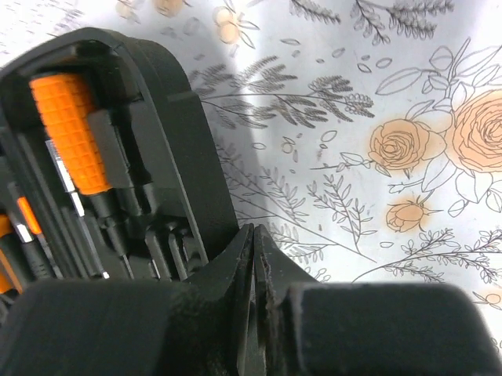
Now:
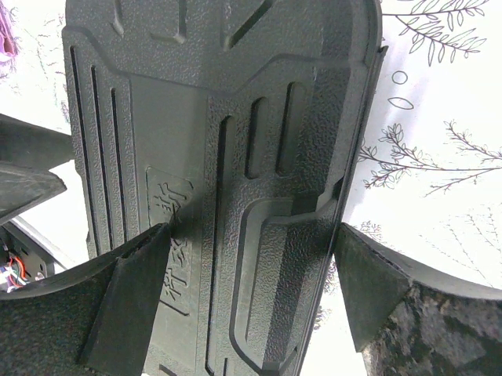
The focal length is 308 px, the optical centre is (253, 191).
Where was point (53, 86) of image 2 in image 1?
out of view
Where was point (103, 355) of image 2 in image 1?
on the gripper
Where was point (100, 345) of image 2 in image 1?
on the gripper
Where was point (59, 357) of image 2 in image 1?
on the gripper
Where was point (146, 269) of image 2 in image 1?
on the gripper
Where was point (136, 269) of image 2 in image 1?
on the gripper
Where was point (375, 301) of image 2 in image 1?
on the gripper
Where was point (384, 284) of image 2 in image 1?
on the gripper
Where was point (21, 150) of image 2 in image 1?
out of view
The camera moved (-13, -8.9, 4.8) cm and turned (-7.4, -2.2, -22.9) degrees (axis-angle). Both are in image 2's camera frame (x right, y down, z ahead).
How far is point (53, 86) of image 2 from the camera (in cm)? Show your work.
In image 1: out of view, so can't triangulate
Depth ≈ 26.2 cm
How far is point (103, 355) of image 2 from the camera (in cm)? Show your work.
In image 1: it moves with the camera, so can't triangulate
Depth ≈ 8.3 cm
